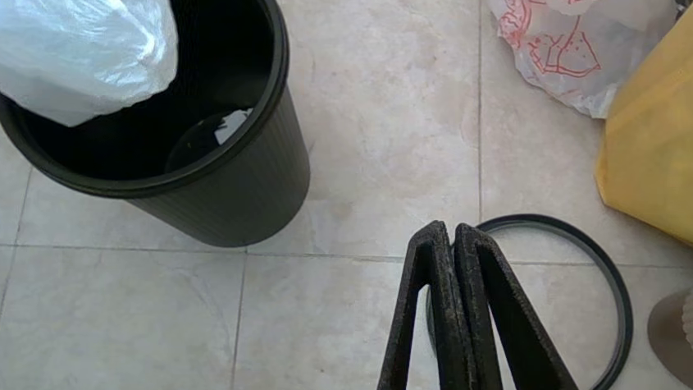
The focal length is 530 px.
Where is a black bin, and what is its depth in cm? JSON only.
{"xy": [144, 155], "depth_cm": 64.4}
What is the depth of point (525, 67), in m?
0.697
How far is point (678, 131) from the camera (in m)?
0.552
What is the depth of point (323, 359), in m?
0.648
